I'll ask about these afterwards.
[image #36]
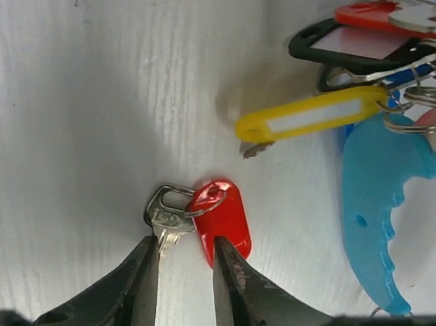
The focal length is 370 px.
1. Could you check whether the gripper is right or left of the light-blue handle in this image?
Left
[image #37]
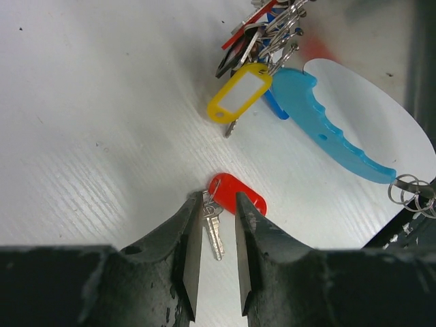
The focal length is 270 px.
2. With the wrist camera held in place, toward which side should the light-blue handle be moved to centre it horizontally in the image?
Left
